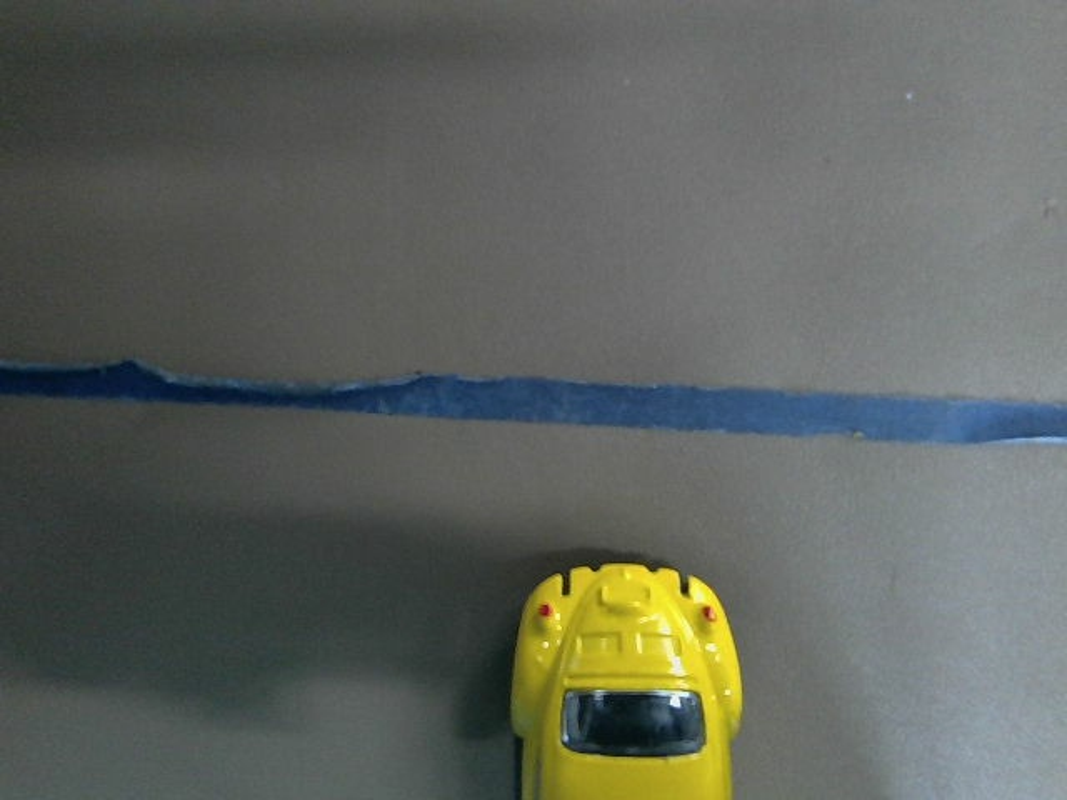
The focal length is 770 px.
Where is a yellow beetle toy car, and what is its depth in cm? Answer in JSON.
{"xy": [627, 674], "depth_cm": 14.3}
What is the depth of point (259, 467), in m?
0.172
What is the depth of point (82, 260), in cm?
16.6
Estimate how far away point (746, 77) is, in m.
0.157
